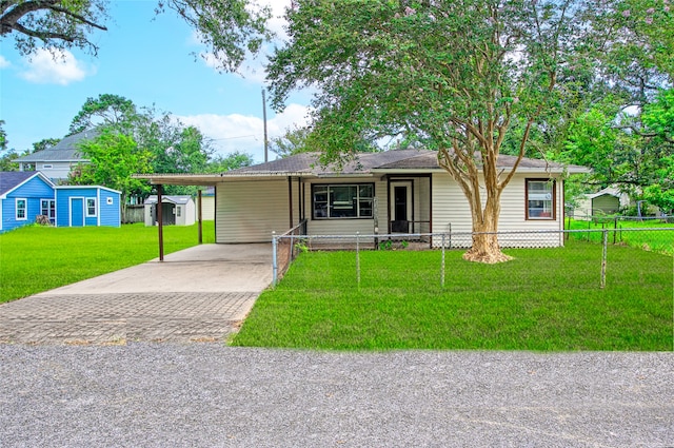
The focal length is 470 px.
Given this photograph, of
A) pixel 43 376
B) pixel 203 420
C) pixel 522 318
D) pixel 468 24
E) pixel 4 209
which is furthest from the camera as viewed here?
pixel 4 209

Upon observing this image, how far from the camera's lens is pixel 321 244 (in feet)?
49.8

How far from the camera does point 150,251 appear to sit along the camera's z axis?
52.6ft

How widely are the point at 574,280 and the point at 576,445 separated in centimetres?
585

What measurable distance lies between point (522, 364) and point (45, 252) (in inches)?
637

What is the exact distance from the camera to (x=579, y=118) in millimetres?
10383

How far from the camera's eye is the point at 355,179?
52.3 feet

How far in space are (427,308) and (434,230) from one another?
873 centimetres

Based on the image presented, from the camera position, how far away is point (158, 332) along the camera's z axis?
215 inches

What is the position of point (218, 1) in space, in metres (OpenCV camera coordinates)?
(-2.41, -4.52, 9.51)

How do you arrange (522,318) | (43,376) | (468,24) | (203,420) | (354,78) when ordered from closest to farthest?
(203,420), (43,376), (522,318), (468,24), (354,78)

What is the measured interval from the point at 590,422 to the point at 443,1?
288 inches

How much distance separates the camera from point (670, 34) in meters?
8.82

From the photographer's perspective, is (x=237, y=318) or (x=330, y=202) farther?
(x=330, y=202)

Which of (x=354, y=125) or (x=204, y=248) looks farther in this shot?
(x=204, y=248)

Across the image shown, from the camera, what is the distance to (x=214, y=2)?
9523mm

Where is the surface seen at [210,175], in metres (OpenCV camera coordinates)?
(-3.29, -1.26, 12.14)

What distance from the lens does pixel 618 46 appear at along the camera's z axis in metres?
9.09

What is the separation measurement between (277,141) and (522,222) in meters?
29.3

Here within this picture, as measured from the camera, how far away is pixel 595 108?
1301cm

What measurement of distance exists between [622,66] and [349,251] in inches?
317

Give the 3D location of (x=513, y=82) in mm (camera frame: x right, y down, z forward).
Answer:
(3510, -2808, 9305)

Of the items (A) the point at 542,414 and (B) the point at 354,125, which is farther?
(B) the point at 354,125
